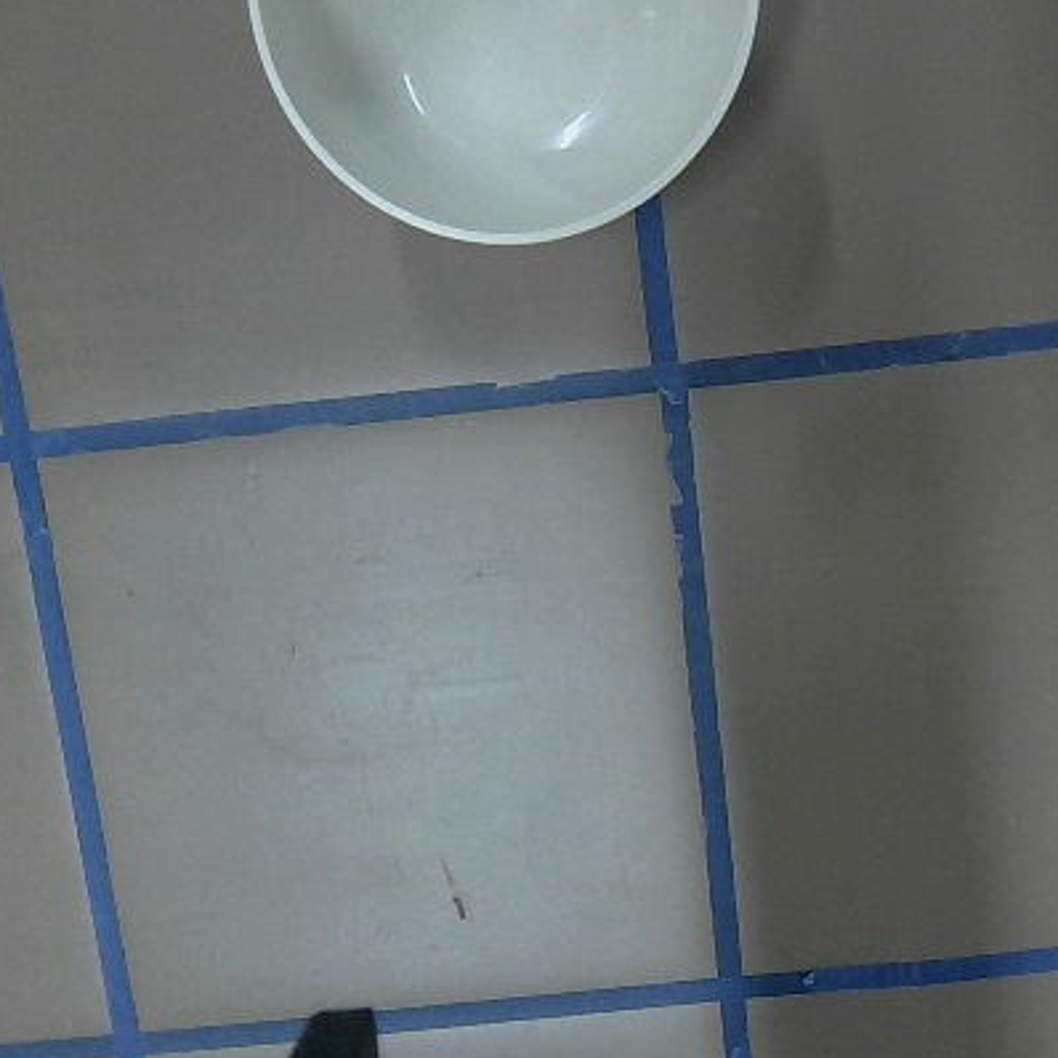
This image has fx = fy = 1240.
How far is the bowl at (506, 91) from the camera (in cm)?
38.8
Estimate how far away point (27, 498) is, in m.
0.457
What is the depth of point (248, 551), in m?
0.460
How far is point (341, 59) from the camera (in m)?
0.423
